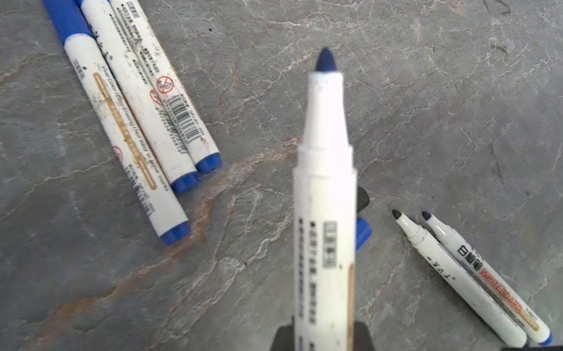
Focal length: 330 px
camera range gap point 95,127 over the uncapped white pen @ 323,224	0.110m
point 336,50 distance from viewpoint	0.238m
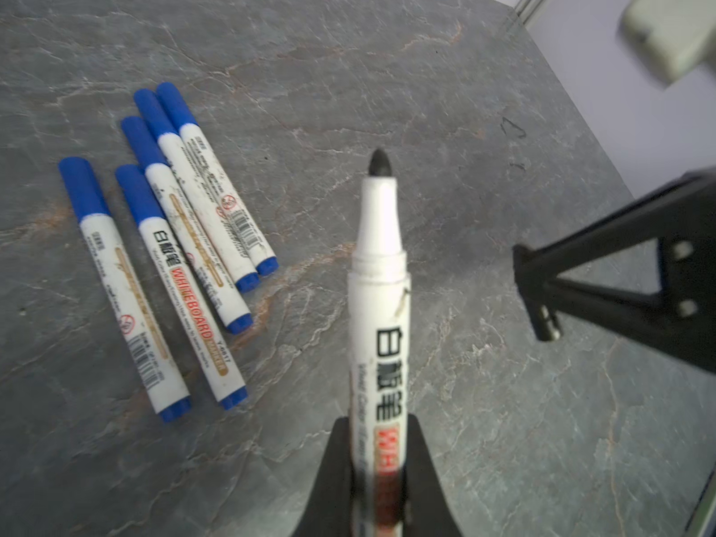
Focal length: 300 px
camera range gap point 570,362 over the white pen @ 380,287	0.212m
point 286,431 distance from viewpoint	0.166m
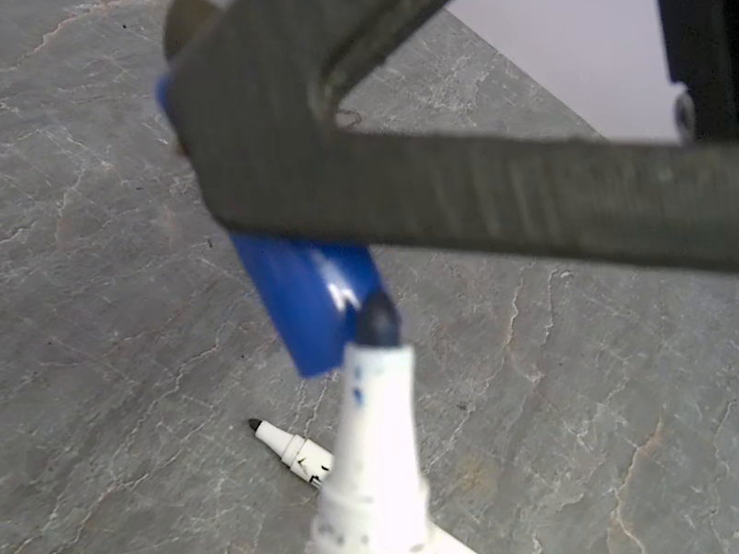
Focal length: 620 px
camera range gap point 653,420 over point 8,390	0.108m
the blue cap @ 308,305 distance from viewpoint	0.069m
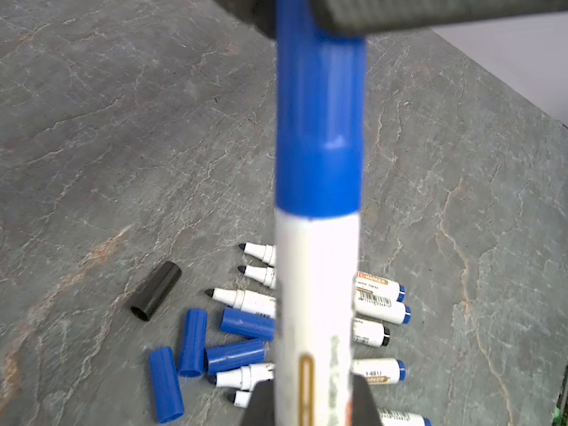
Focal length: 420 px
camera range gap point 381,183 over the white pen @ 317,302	0.322m
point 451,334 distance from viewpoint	0.319m
